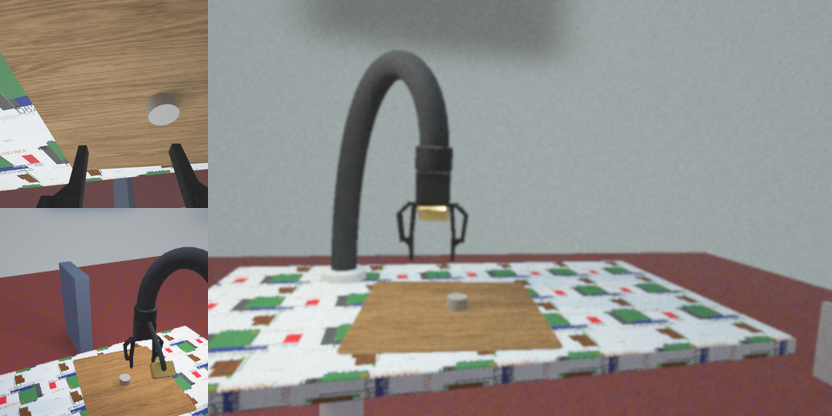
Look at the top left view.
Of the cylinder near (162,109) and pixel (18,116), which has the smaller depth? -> The cylinder near (162,109).
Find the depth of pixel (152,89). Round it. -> 18 cm.
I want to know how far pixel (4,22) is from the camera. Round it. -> 13 cm.
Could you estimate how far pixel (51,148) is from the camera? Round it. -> 27 cm.
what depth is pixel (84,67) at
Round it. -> 16 cm.
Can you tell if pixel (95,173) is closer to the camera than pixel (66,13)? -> No.
